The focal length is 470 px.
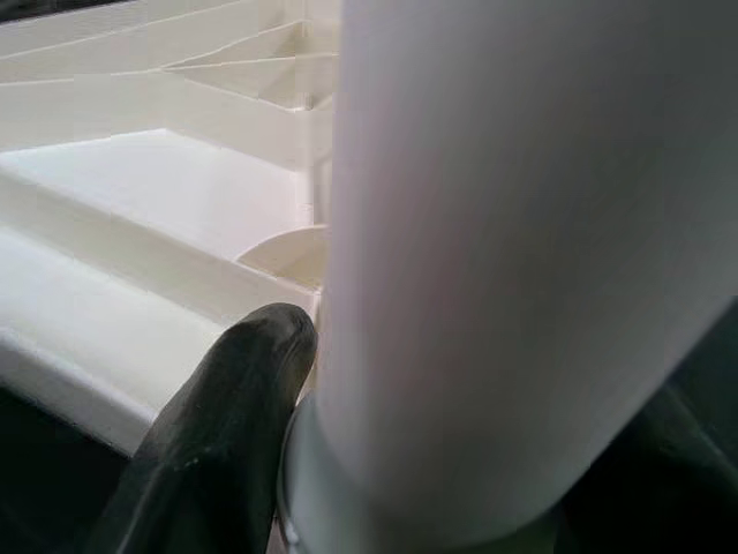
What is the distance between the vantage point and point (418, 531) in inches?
2.30

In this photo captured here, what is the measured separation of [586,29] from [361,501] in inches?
2.45

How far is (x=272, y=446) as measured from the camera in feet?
0.204

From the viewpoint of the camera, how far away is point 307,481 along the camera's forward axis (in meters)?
0.064

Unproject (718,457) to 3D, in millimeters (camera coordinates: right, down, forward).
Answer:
(43, 23, 57)

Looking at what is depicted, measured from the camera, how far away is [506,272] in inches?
2.29

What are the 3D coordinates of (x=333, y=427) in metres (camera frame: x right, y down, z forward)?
(-0.005, 0.022, 0.065)

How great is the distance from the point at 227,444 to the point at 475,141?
0.047 metres

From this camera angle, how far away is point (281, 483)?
0.213 ft

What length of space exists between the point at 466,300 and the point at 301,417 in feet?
0.099

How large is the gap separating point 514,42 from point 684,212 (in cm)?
3.3

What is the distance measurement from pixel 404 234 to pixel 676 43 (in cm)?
3.7

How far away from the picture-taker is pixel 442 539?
58 mm

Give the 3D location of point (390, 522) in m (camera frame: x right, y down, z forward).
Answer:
(0.002, 0.032, 0.059)

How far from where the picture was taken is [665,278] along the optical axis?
65mm

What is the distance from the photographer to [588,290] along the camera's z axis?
6.0 cm

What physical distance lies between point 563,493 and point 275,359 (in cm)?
4.4

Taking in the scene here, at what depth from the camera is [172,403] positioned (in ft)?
0.205
